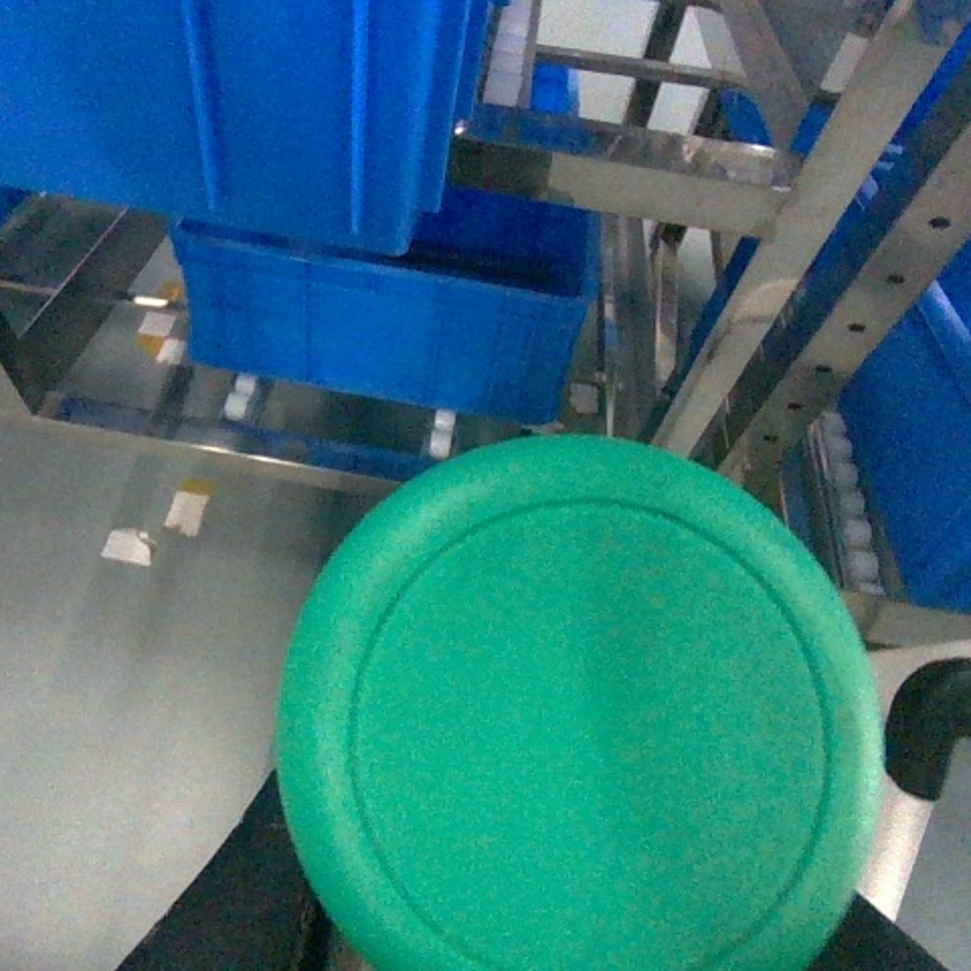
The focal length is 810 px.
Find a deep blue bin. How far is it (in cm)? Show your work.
Location: (462, 324)
Edges: (178, 251), (582, 321)
Size in the image = √((582 − 178)² + (321 − 251)²) = 410 px
Real size ≈ 40.6 cm
Distance from the camera = focal length × real size ÷ size in the image = 810 × 40.6 ÷ 410 = 80.2 cm
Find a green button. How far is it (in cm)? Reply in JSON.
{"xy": [583, 729], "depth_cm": 6.6}
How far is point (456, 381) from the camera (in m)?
0.872
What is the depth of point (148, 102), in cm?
33.4
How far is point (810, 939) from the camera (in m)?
0.062
